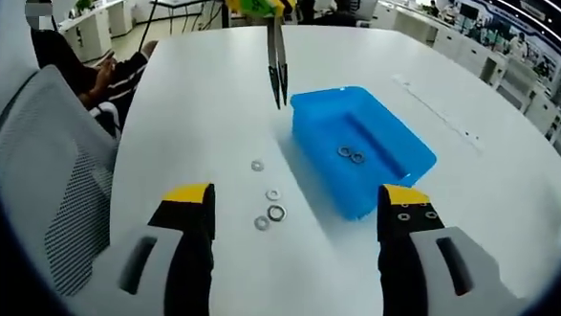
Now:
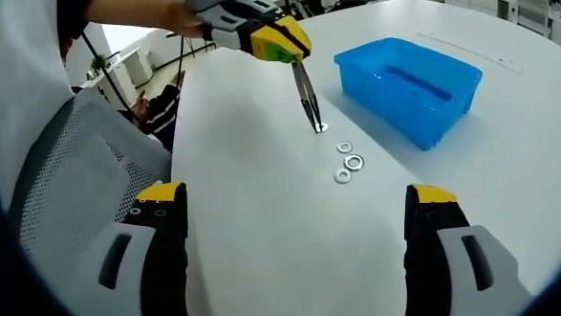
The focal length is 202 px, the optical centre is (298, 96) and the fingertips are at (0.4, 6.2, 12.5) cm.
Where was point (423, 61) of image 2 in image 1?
[383, 123]
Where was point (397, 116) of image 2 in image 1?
[332, 181]
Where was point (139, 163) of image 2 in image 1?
[87, 148]
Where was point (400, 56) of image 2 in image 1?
[362, 109]
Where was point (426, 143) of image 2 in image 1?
[353, 214]
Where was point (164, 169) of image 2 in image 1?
[109, 157]
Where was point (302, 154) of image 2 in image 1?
[233, 190]
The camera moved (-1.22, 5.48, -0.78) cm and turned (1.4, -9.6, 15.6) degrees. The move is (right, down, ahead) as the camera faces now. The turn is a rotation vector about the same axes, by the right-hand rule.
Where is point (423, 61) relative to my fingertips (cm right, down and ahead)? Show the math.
In image 1: (383, 123)
Lens distortion: too large to triangulate
Estimated depth ≈ 24.7 cm
Right of the camera ≈ 18.0 cm
Down from the camera ≈ -4.9 cm
Offset = (right, down, depth) − fingertips = (18.0, -4.9, 24.7) − (0.4, 6.2, 12.5) = (17.6, -11.1, 12.2) cm
Between the fingers? no
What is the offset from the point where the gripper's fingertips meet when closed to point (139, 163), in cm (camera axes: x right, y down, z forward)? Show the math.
In image 1: (87, 148)
Lens distortion: too large to triangulate
Estimated depth ≈ 19.0 cm
Right of the camera ≈ -20.5 cm
Down from the camera ≈ 8.7 cm
Offset = (right, down, depth) − fingertips = (-20.5, 8.7, 19.0) − (0.4, 6.2, 12.5) = (-20.9, 2.5, 6.5) cm
Between the fingers? no
